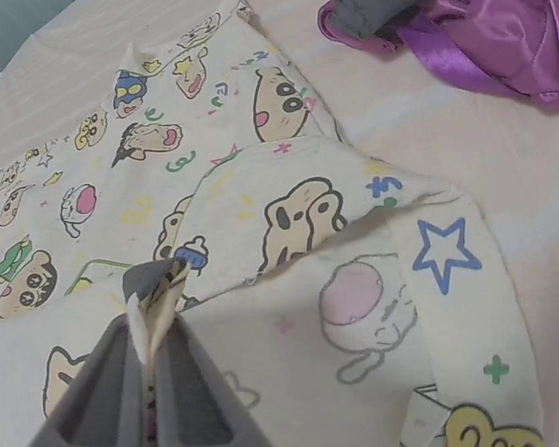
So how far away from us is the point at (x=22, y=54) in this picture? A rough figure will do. About 0.89 metres
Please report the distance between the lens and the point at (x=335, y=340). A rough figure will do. About 0.13 metres
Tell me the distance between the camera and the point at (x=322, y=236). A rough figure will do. About 0.14 metres
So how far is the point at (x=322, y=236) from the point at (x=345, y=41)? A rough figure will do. About 0.13 metres
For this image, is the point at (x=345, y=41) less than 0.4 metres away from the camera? Yes
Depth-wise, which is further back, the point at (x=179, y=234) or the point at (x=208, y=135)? The point at (x=208, y=135)
